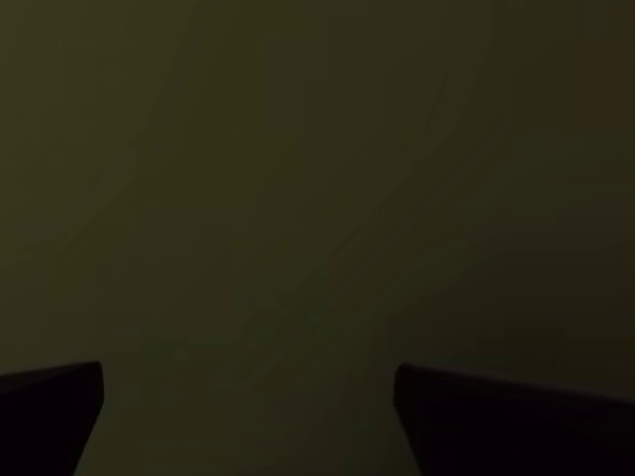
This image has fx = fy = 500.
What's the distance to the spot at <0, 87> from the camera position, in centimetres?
36.1
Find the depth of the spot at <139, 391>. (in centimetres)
45.4
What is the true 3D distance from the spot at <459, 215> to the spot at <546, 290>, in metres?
0.146
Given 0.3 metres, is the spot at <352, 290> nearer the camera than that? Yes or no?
no
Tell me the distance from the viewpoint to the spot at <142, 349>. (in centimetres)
44.4
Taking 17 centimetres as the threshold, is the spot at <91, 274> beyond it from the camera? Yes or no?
yes
